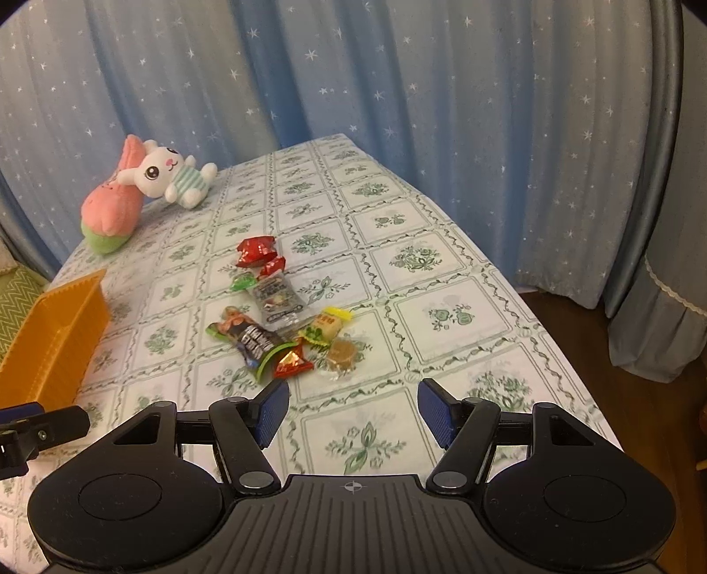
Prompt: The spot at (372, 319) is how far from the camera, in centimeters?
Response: Depth: 30 cm.

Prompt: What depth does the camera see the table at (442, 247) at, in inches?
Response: The depth is 14 in.

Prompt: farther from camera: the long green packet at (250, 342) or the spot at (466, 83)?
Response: The spot at (466, 83), I'd say.

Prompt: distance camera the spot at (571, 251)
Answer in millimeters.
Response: Depth: 1012 mm.

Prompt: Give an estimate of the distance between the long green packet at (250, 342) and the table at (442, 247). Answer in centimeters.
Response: roughly 22 cm

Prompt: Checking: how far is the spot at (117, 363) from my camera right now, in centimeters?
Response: The depth is 33 cm.

